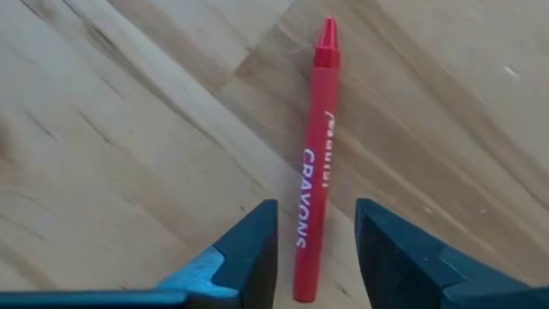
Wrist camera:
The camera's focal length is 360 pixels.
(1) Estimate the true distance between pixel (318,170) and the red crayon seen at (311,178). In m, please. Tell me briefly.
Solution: About 0.003 meters apart.
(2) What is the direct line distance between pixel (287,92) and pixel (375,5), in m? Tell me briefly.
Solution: 0.037 meters or so.
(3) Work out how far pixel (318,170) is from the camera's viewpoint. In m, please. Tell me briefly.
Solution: 0.109 meters or so.
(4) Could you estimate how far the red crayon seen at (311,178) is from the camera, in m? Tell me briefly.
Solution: I'd say 0.110 meters.
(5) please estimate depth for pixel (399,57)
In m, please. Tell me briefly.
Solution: I'd say 0.110 meters.
